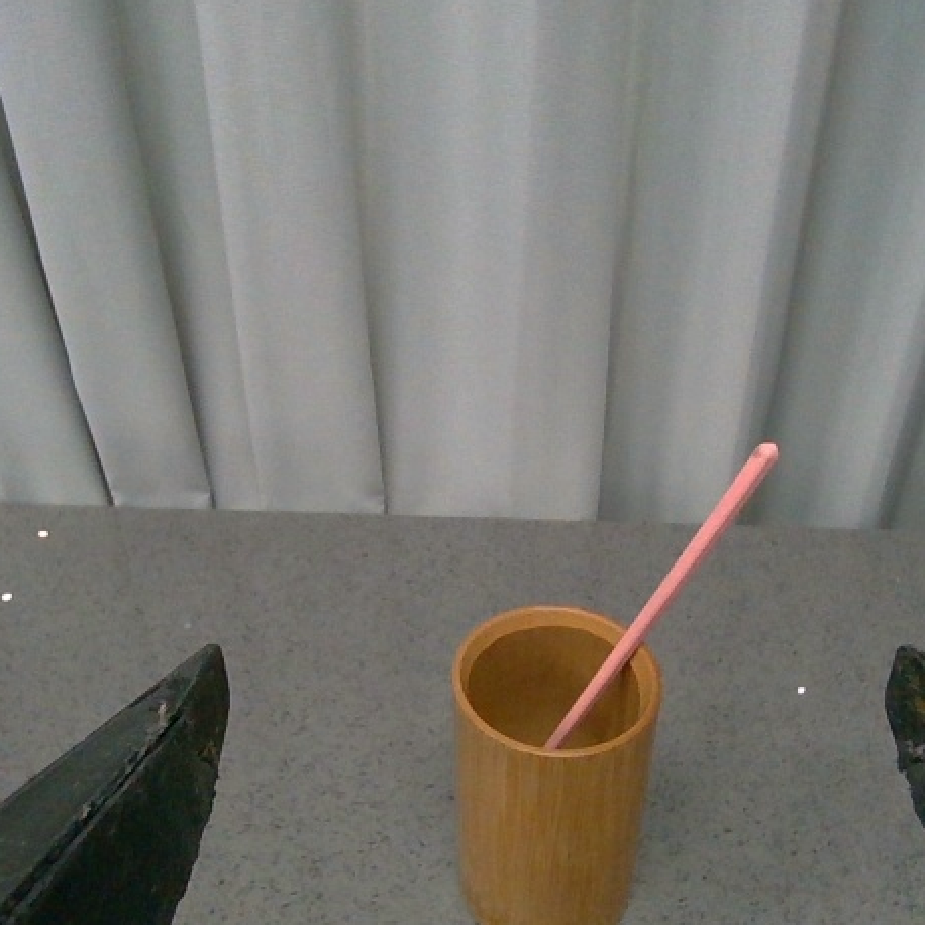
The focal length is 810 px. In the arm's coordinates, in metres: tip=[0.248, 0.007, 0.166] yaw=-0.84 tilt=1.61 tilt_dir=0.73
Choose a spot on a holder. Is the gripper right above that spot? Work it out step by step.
Holder: pixel (556, 782)
Spot straight below the gripper: below the image
Error right in the image ≈ 0.015 m
Error up in the image ≈ 0.125 m
Image right, in the arm's axes = (cos(yaw), sin(yaw)) = (cos(-0.84), sin(-0.84)) = (0.667, -0.745)
Image up, in the arm's axes = (-sin(yaw), cos(yaw)) = (0.745, 0.667)
Move = error right · image right + error up · image up = 0.015 · (0.667, -0.745) + 0.125 · (0.745, 0.667) = (0.103, 0.072) m
New position = tip + move = (0.248, 0.007) + (0.103, 0.072) = (0.351, 0.079) m
Length of the move = √(0.103² + 0.072²) = 0.126 m
Lined up (within 0.02 m)? 0.126 ≥ 0.02, so no
